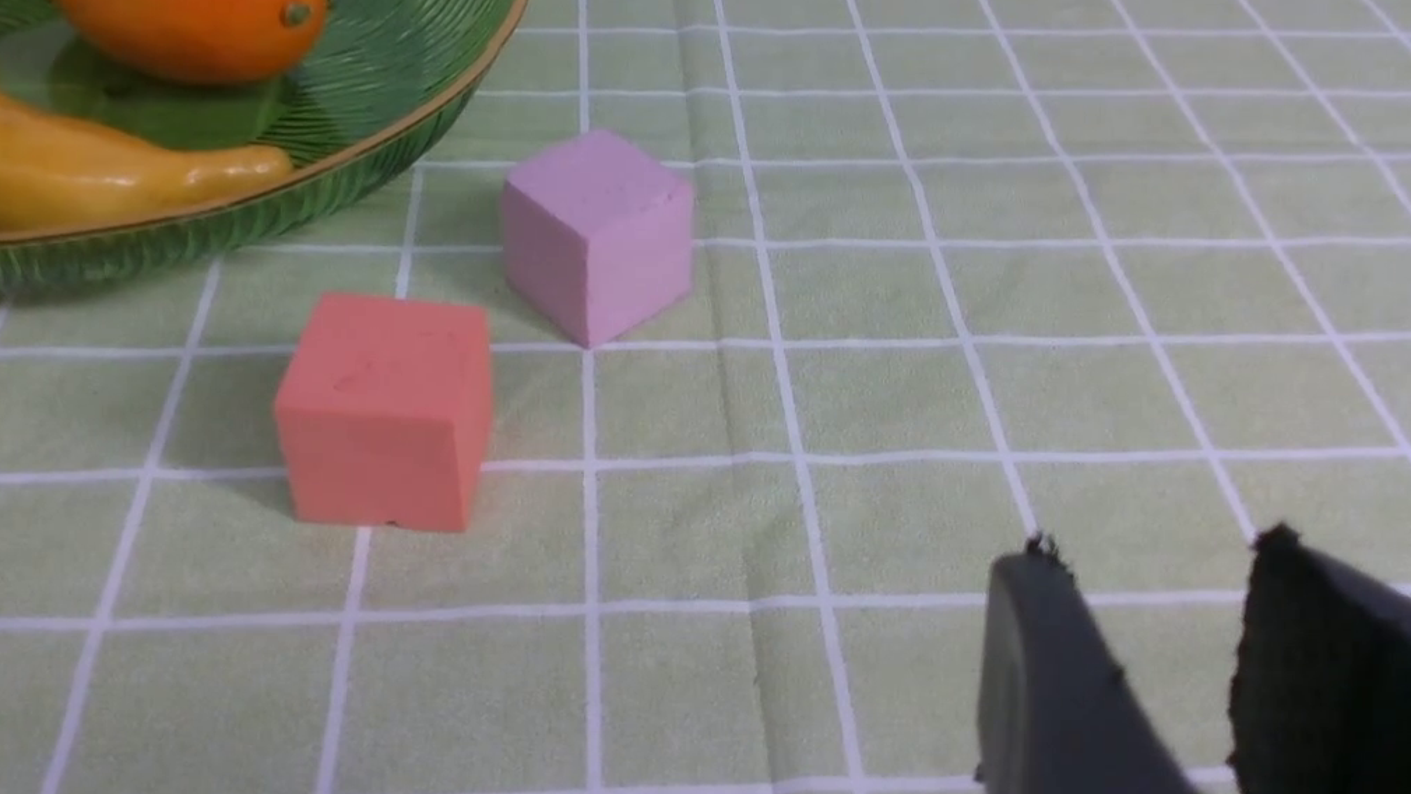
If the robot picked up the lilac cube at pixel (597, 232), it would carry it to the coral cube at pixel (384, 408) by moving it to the left in the frame.
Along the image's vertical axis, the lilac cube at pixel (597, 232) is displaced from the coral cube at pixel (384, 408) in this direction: up.
